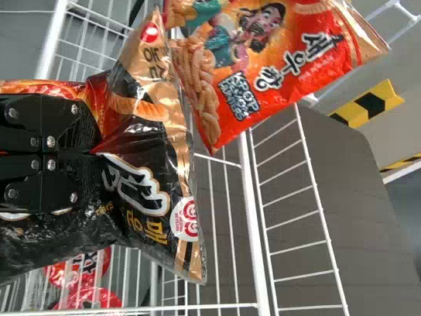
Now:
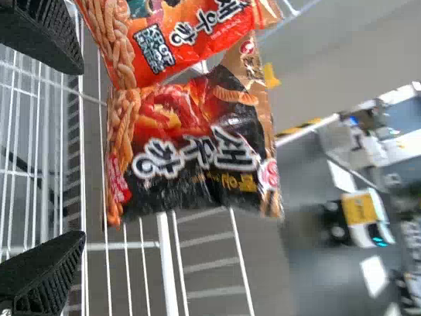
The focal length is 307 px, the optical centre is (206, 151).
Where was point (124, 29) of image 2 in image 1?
[209, 79]
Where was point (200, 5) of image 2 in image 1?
[287, 47]
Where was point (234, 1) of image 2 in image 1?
[324, 38]
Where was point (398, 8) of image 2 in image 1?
out of view
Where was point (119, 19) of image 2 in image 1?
[205, 70]
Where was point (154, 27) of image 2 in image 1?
[238, 74]
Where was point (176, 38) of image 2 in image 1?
[262, 83]
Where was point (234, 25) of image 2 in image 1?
[326, 64]
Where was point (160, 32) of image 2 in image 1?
[245, 78]
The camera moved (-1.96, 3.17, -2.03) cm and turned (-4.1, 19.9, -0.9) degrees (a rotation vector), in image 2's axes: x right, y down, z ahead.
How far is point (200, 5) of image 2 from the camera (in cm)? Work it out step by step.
In image 1: (287, 47)
Lens distortion: small
Without the rotation = (287, 47) rotated by (4.1, -19.9, 0.9) degrees = (181, 26)
Disparity in y = 26 - 5 = 21 px
Pixels from centre = 26 - 151 = -125 px
Depth = (focal length * move down - pixels from centre * move ahead) / disparity = (307 * 3.17 - (-125) * (-2.03)) / 21 = (973.19 - 253.75) / 21 = 719.44 / 21 = 34.3 cm
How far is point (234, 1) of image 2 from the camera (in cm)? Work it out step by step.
In image 1: (324, 38)
Lens distortion: small
Without the rotation = (324, 38) rotated by (4.1, -19.9, 0.9) degrees = (215, 22)
Disparity in y = 22 - 1 = 21 px
Pixels from centre = 22 - 151 = -129 px
Depth = (focal length * move down - pixels from centre * move ahead) / disparity = (307 * 3.17 - (-129) * (-2.03)) / 21 = (973.19 - 261.87) / 21 = 711.32 / 21 = 33.9 cm
